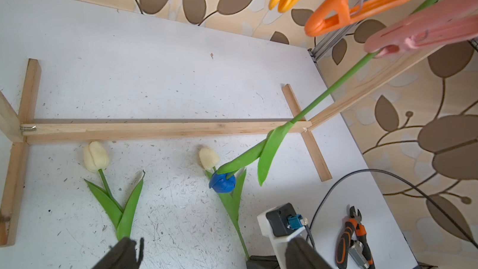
Tell me which way, left or right, the TCP should go for the blue-headed tulip at [221, 182]. Right.
How far to go forward till I'm level with the blue-headed tulip at [221, 182]? Approx. 17.1 centimetres.
